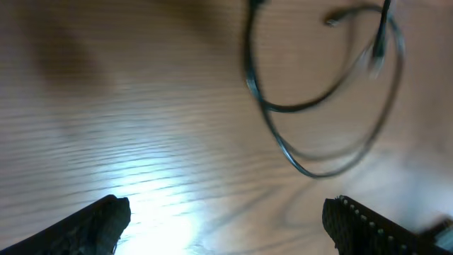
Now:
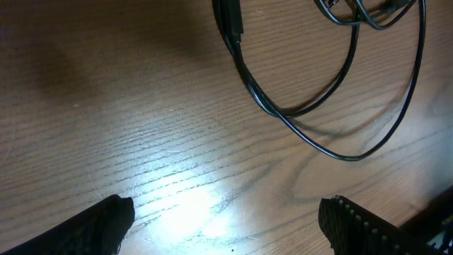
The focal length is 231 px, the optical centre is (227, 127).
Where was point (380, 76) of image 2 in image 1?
[371, 125]
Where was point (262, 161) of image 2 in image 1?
[265, 185]
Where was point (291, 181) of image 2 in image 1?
[285, 207]
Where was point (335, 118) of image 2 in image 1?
[331, 156]
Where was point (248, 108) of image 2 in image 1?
[263, 136]
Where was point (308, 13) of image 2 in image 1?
[326, 63]
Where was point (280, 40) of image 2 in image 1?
[300, 82]
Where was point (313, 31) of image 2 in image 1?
[327, 79]
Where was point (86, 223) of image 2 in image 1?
on the gripper
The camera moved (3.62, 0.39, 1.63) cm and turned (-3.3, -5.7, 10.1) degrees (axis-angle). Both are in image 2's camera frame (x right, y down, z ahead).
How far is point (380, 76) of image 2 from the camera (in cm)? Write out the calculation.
Match in image 1: (371, 125)
Lens distortion: small
Without the rotation = (371, 125) rotated by (3.3, 5.7, -10.1) degrees = (402, 82)
Parallax in x = 402 - 380 = 22 px
Pixels from centre = 402 - 227 = 175 px
Depth = (focal length * move right - pixels from centre * move ahead) / parallax = (231 * 3.62 - 175 * 1.63) / 22 = (836.22 - 285.25) / 22 = 550.97 / 22 = 25.0 cm
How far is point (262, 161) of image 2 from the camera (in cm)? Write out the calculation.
Match in image 1: (265, 185)
Lens distortion: small
Without the rotation = (265, 185) rotated by (3.3, 5.7, -10.1) degrees = (297, 163)
Parallax in x = 297 - 262 = 35 px
Pixels from centre = 297 - 227 = 70 px
Depth = (focal length * move right - pixels from centre * move ahead) / parallax = (231 * 3.62 - 70 * 1.63) / 35 = (836.22 - 114.1) / 35 = 722.12 / 35 = 20.6 cm
